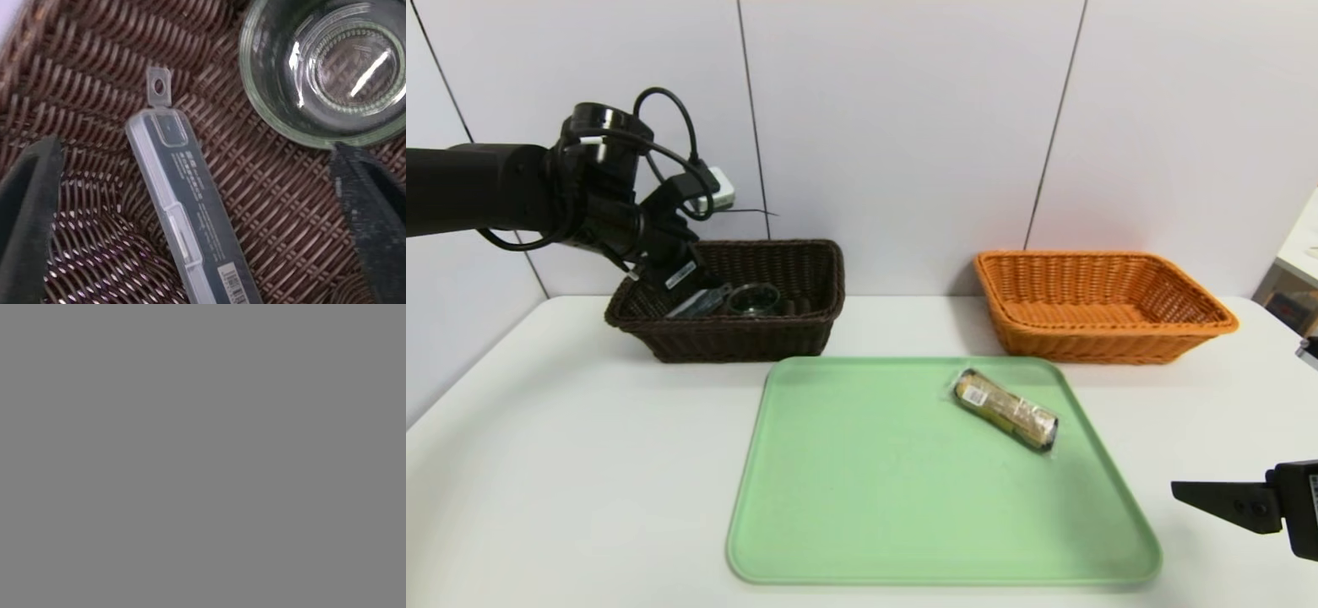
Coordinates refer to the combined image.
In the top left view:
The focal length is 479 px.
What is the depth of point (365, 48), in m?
0.202
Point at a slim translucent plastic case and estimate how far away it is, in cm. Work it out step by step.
Location: (197, 226)
Edge pixels: (163, 230), (223, 206)
Size in the image = √((223 - 163)² + (230 - 206)²) = 65 px
Physical size ≈ 3.1 cm
Distance = focal length × physical size / size in the image = 479 × 3.1 / 65 = 22.8 cm
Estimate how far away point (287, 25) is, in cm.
20.6
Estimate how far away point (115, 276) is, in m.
0.245
